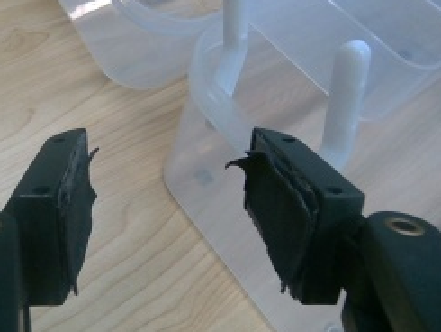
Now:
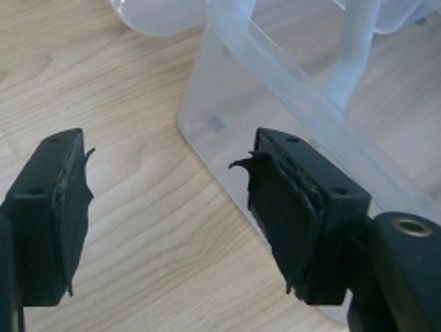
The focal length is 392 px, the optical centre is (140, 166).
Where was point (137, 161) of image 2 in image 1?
[123, 220]
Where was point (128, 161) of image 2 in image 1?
[114, 221]
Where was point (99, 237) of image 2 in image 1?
[85, 305]
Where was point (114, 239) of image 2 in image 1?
[100, 307]
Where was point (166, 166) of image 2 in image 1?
[153, 225]
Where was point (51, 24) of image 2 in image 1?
[34, 74]
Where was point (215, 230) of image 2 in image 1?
[203, 292]
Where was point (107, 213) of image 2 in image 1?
[92, 279]
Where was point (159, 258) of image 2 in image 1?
[147, 327]
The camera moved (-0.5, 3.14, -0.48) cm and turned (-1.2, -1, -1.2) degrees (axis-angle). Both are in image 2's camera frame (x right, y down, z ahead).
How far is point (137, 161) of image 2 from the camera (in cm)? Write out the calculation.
Same point in image 1: (123, 220)
Lens distortion: small
Without the rotation = (123, 220) rotated by (1.2, 1, 1.2) degrees = (129, 211)
Parallax in y = 211 - 161 = 50 px
Pixels from centre = 211 - 166 = 45 px
Depth = (focal length * move down - pixels from centre * move ahead) / parallax = (392 * 3.14 - 45 * (-0.48)) / 50 = (1230.88 - (-21.6)) / 50 = 1252.48 / 50 = 25.0 cm
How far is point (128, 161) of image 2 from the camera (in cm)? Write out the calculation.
Same point in image 1: (114, 221)
Lens distortion: small
Without the rotation = (114, 221) rotated by (1.2, 1, 1.2) degrees = (120, 212)
Parallax in y = 212 - 161 = 51 px
Pixels from centre = 212 - 166 = 46 px
Depth = (focal length * move down - pixels from centre * move ahead) / parallax = (392 * 3.14 - 46 * (-0.48)) / 51 = (1230.88 - (-22.08)) / 51 = 1252.96 / 51 = 24.6 cm
